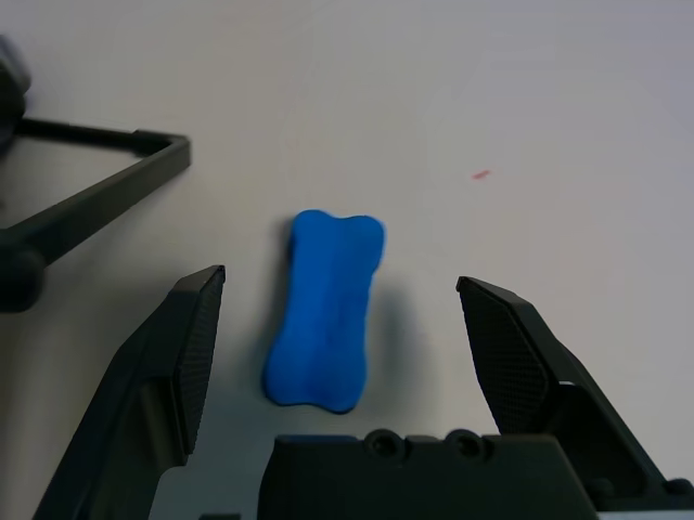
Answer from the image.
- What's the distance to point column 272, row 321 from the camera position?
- 158 mm
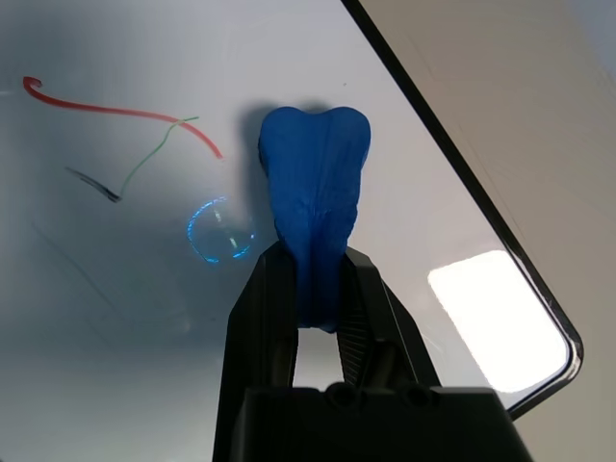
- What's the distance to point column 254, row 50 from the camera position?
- 152 mm
